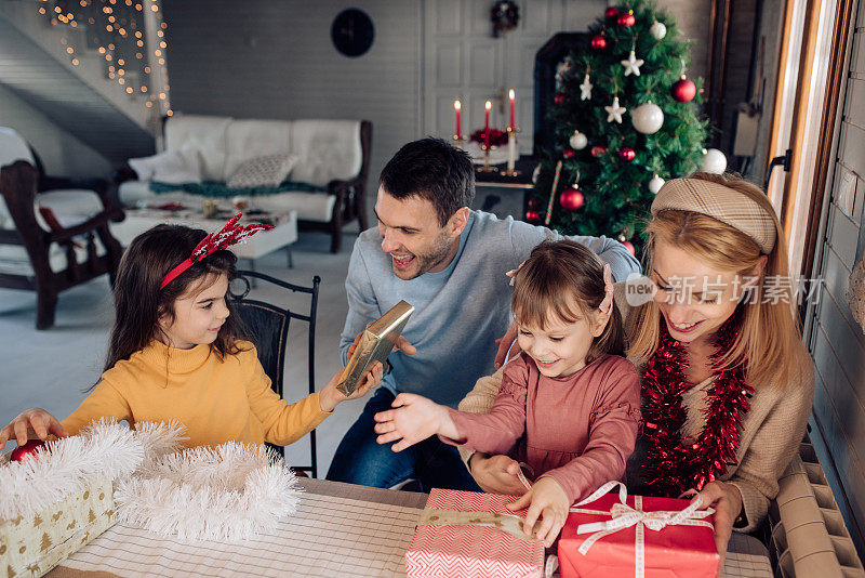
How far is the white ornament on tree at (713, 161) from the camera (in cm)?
296.3
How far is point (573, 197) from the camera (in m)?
3.023
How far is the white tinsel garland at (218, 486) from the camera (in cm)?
117.6
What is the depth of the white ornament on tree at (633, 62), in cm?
285.5
